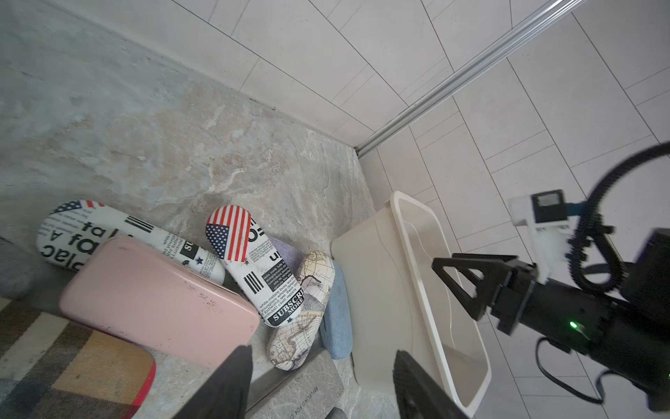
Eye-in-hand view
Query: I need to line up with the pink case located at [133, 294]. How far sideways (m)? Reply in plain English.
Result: The left/right displacement of the pink case located at [133, 294] relative to the tool tip is 0.166 meters to the left.
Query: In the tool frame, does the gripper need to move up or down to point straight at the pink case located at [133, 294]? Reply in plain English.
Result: In the gripper's frame, pointing straight at the pink case located at [133, 294] requires the gripper to move down.
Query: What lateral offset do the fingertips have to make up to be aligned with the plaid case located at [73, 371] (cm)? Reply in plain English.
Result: The arm's lateral step to align the jaws with the plaid case located at [73, 371] is 17.8 centimeters to the left.
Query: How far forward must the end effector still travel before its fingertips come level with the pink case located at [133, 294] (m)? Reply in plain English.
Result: In the gripper's forward direction, the gap from the tips to the pink case located at [133, 294] measures 0.091 meters.
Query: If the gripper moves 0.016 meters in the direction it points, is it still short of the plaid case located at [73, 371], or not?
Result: Yep
